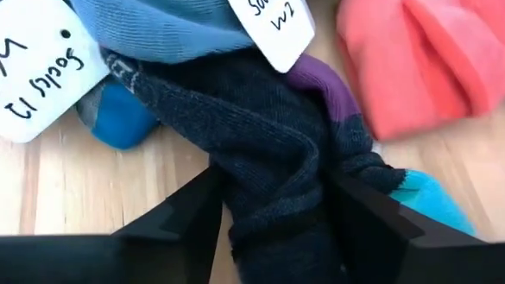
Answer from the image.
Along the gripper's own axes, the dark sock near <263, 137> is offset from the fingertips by 6 mm left, 22 mm up and 12 mm back.
